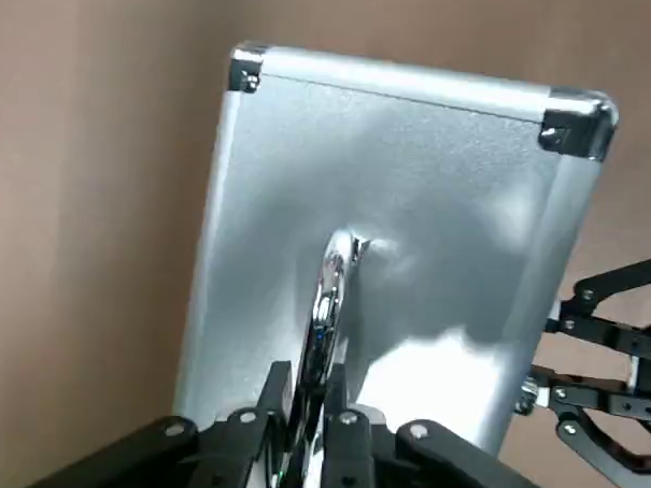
How far away from the viewer does pixel x=217, y=216 sit?
A) 120 mm
B) 56 mm
C) 174 mm
D) 82 mm
-> C
If you measured from the camera, would the lid handle at x=333, y=298 or pixel x=425, y=348 be closer?
A) pixel x=425, y=348
B) the lid handle at x=333, y=298
-> B
Pixel x=606, y=123 and pixel x=333, y=83: which is further from the camera?
A) pixel x=333, y=83
B) pixel x=606, y=123
-> A
How long would a straight line from pixel x=425, y=348 to the lid handle at x=333, y=298 be?
A) 80 mm
B) 133 mm
C) 29 mm
D) 48 mm
-> D
the depth at pixel x=244, y=458?
A) 86 mm
B) 56 mm
-> A
How far is pixel x=111, y=350 from me, looking through this camera?
A) 194 mm
B) 374 mm
C) 718 mm
-> B
